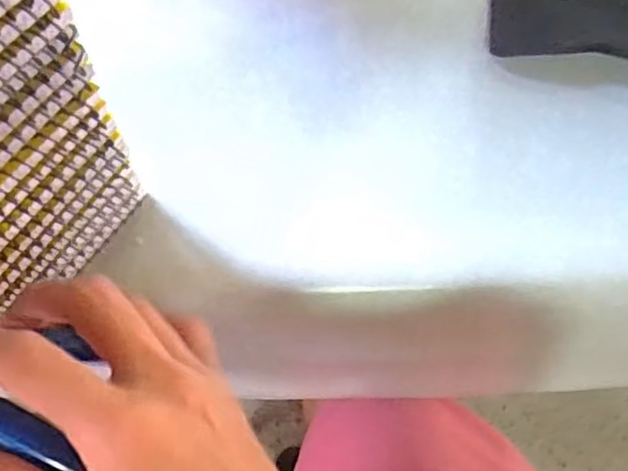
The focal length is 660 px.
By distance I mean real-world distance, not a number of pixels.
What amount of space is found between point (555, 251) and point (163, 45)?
23.9 cm

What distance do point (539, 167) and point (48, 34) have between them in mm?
256

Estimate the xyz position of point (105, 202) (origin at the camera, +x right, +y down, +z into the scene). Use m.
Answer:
(-0.097, -0.015, 0.309)

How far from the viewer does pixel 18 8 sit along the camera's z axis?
20.0 centimetres

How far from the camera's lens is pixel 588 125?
1.228 feet

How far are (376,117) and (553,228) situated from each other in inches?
4.38

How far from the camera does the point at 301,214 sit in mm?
342

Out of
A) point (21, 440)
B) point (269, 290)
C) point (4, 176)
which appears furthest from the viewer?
point (269, 290)

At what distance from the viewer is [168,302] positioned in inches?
12.58

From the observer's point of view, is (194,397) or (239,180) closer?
(194,397)

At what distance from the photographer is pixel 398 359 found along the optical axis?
15.40 inches

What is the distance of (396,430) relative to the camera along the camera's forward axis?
45.5 cm

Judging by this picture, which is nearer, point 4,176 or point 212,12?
point 4,176

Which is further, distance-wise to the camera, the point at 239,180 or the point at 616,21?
the point at 616,21

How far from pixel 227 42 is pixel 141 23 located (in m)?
0.05

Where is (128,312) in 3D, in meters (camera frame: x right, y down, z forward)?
(-0.061, 0.025, 0.217)

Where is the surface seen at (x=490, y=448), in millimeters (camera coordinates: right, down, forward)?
(131, 159, 487)

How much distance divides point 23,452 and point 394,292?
0.18 m

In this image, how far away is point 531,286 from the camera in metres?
0.33

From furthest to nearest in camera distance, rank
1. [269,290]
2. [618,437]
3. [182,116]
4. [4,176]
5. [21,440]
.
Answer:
[618,437] > [182,116] > [269,290] > [4,176] > [21,440]

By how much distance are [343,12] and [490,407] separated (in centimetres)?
86.3

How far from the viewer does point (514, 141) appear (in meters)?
0.37

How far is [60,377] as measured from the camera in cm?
19.4
